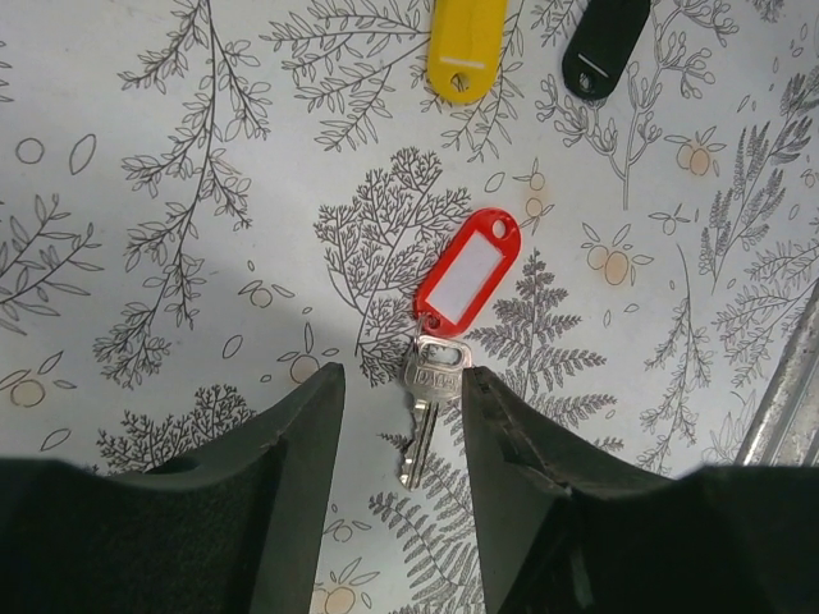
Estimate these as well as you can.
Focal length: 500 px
Q1. Give the pixel coordinates of the small silver key.
A1. (425, 407)

Q2. Give a pixel on a black plastic tag, and its distance along the optical axis in millimetres.
A2. (604, 44), 173 millimetres

Q3. The yellow plastic tag at (467, 44) is to the right of the end effector, true?
A3. Yes

